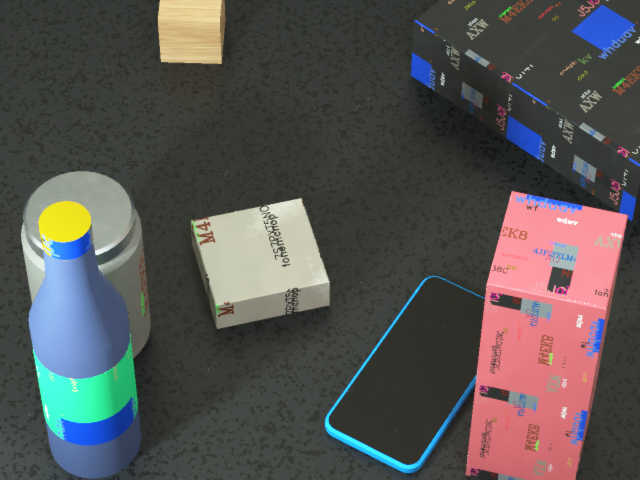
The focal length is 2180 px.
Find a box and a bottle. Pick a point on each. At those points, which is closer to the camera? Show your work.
Box: pixel (260, 263), depth ~ 148.2 cm
Bottle: pixel (83, 351), depth ~ 130.0 cm
Compare the depths: 130.0 < 148.2
Closer: bottle
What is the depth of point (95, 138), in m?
1.587
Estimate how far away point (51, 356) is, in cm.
130.7
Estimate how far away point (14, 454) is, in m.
1.421
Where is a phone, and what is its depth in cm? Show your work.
Position in the image: (413, 377)
Edge pixels: (376, 346), (463, 403)
Span in pixels = sqrt((463 - 376)**2 + (403 - 346)**2) = 104 px
Physical span ~ 7.2 cm
Depth = focal length * physical span / span in pixels = 2180 * 7.2 / 104 = 150.9 cm
